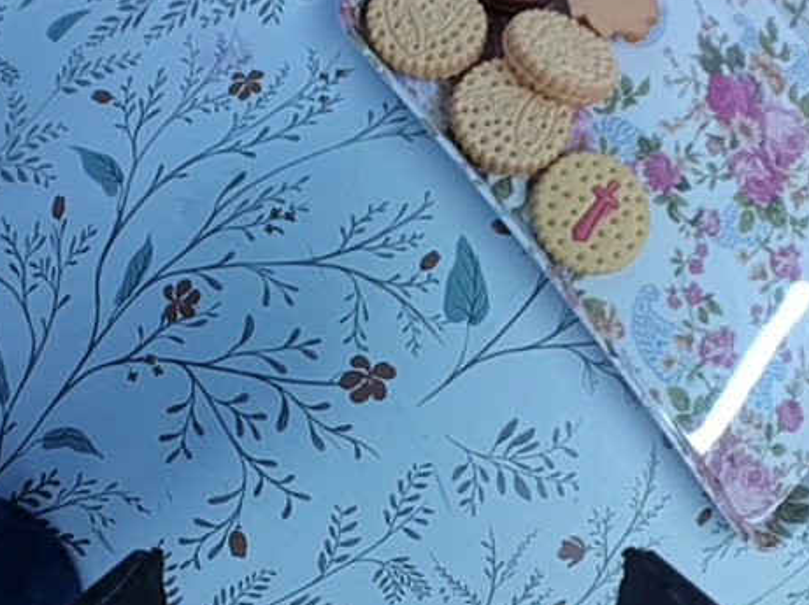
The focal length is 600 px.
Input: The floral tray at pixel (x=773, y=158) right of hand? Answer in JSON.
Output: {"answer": true}
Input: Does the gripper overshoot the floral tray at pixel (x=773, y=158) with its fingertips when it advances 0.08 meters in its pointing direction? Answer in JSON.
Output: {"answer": false}
